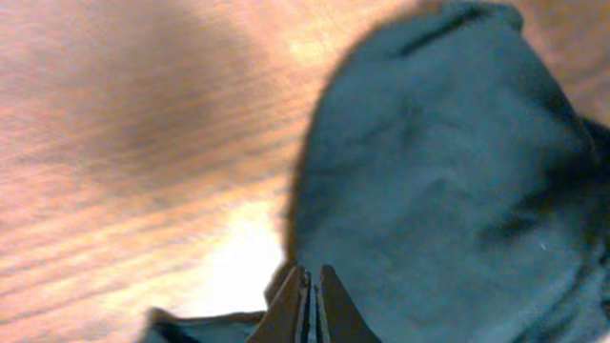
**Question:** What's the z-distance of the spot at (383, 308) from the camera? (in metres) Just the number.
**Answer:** 0.194

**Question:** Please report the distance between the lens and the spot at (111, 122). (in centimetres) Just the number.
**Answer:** 17.4

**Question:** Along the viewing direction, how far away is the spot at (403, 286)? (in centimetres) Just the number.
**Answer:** 19.9

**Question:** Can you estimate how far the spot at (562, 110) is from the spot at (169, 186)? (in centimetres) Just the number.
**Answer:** 27.9

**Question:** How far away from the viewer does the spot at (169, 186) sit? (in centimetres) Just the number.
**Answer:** 17.9

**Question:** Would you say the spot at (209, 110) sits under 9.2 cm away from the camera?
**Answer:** no

